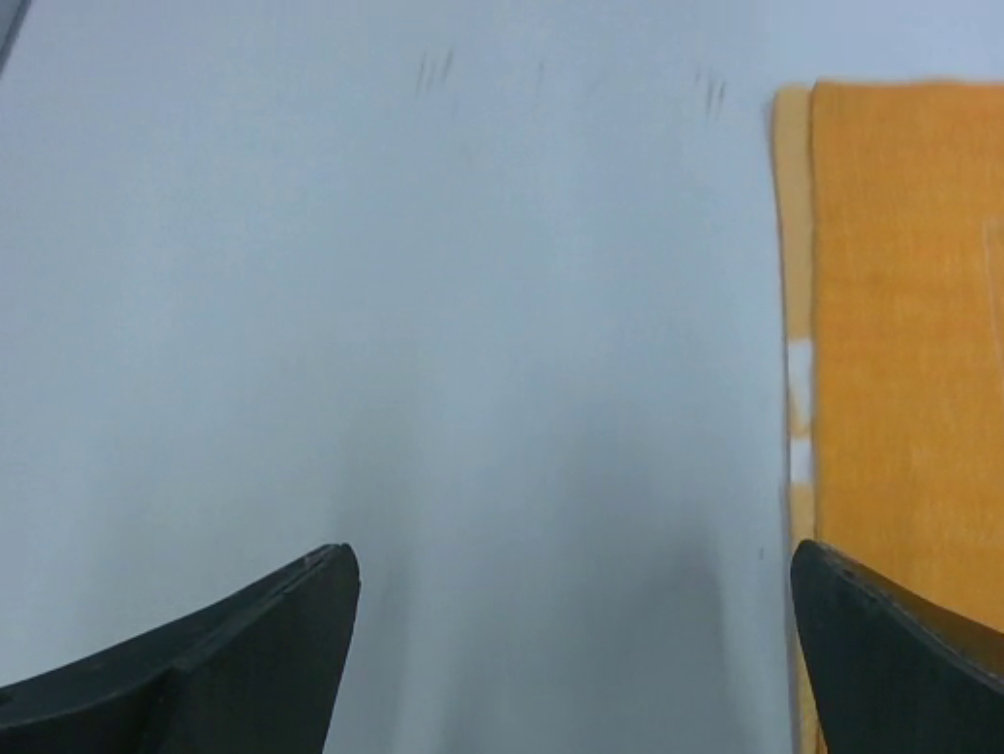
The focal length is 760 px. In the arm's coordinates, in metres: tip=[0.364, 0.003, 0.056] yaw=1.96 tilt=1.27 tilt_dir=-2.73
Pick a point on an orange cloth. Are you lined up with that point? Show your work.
Orange cloth: pixel (997, 222)
Spot straight below the gripper: (587, 608)
Offset right in the image ≈ 0.116 m
Offset up in the image ≈ 0.103 m
Image right, in the arm's axes = (cos(yaw), sin(yaw)) = (cos(1.96), sin(1.96)) = (-0.379, 0.925)
Image up, in the arm's axes = (-sin(yaw), cos(yaw)) = (-0.925, -0.379)
Move = offset right * image right + offset up * image up = 0.116 * (-0.379, 0.925) + 0.103 * (-0.925, -0.379) = (-0.139, 0.068) m
Target = tip + move = (0.364, 0.003) + (-0.139, 0.068) = (0.225, 0.071) m
Distance to move = sqrt((-0.139)^2 + 0.068^2) = 0.155 m
Lined up (within 0.02 m)? 0.155 >= 0.02, so no
